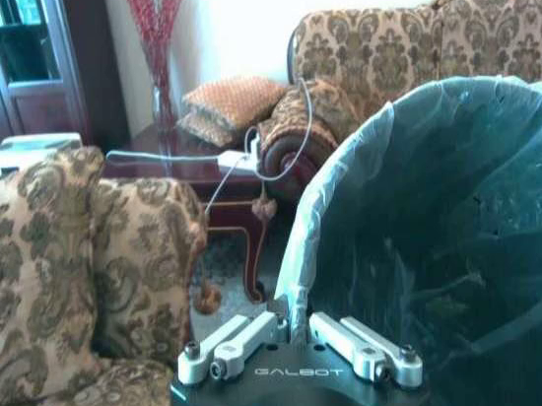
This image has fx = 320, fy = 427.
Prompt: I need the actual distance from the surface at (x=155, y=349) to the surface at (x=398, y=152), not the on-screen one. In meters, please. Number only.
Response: 0.69

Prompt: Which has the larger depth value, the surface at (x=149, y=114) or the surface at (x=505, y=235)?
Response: surface at (x=149, y=114)

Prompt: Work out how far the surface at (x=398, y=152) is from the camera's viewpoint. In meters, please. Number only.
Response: 0.25

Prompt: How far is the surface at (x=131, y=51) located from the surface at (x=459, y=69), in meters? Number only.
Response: 1.91

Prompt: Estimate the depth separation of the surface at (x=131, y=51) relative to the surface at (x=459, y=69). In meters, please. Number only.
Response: 0.44

